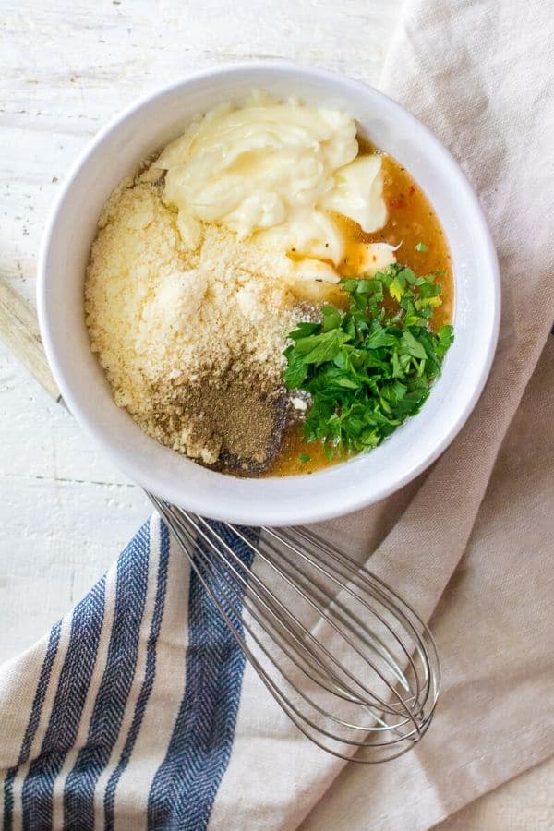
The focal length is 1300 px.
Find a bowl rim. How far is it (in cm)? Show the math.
Position in the image: (191, 498)
Edge pixels: (221, 66), (302, 520)
Apparent span = √((302 - 221)² + (520 - 66)²) = 461 px
Real span ≈ 16.4 cm
Distance = focal length · real span / apparent span = 1300 · 16.4 / 461 = 46.2 cm
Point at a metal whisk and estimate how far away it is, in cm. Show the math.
Position in the image: (318, 632)
Edge pixels: (149, 494), (423, 732)
Apparent span = √((423 - 149)² + (732 - 494)²) = 363 px
Real span ≈ 14.7 cm
Distance = focal length · real span / apparent span = 1300 · 14.7 / 363 = 52.6 cm
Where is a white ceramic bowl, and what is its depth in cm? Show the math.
Position in the image: (178, 468)
Edge pixels: (64, 187), (466, 416)
Apparent span = √((466 - 64)² + (416 - 187)²) = 463 px
Real span ≈ 16.7 cm
Distance = focal length · real span / apparent span = 1300 · 16.7 / 463 = 46.9 cm
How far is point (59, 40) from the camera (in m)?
0.52
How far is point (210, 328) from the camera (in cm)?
46.9
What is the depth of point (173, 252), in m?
0.47
